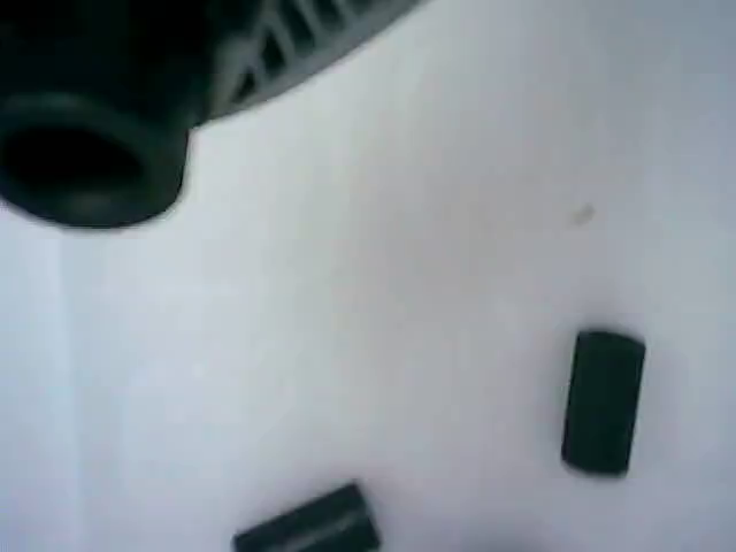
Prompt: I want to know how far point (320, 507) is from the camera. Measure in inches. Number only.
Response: 9.8

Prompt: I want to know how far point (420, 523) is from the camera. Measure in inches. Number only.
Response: 9.9

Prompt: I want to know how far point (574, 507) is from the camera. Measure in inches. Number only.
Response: 9.9

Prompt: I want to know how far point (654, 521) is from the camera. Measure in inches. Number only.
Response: 9.9

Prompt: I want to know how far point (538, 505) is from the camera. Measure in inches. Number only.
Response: 9.9

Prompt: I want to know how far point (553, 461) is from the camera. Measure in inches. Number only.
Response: 10.1

